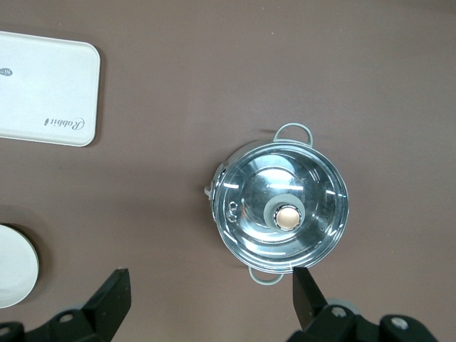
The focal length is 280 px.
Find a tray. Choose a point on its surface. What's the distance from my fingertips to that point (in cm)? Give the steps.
Where the fingertips would meet: at (211, 272), depth: about 16.4 cm
Tray: at (42, 88), depth: about 59.7 cm
Forward = object depth - fingertip depth = 59.7 - 16.4 = 43.3 cm
Right of the fingertips: about -39.9 cm
Down from the fingertips: about -24.2 cm
Straight-line distance = sqrt(forward^2 + right^2 + down^2) = sqrt(43.3^2 + (-39.9)^2 + (-24.2)^2) = 63.7 cm
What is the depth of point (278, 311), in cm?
66.7
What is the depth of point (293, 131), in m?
0.62
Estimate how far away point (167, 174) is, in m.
0.63
